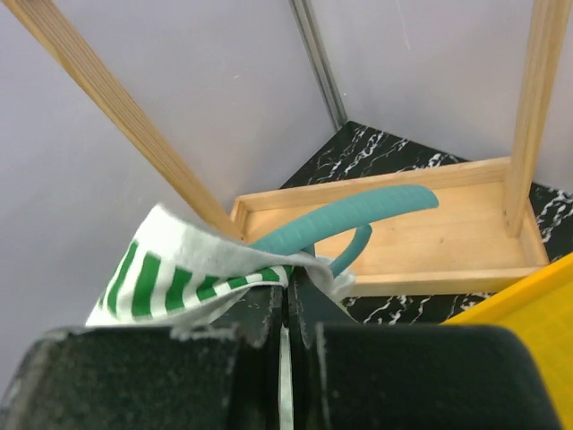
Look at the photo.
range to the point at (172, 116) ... 64.7 centimetres
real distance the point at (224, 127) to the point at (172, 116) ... 11.3 centimetres
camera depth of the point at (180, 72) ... 62.2 centimetres
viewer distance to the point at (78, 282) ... 66.3 centimetres
